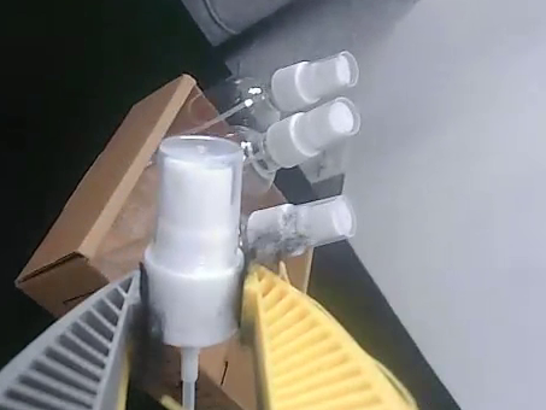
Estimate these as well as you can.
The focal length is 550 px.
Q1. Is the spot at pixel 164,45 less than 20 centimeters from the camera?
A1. no

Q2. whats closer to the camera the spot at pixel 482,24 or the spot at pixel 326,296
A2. spot at pixel 326,296

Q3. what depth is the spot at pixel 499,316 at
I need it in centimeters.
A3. 93.6

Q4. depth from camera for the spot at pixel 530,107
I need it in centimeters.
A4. 110.5

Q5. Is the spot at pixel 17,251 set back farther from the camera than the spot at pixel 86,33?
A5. no

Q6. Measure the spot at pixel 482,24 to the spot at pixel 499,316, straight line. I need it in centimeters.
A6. 62.9

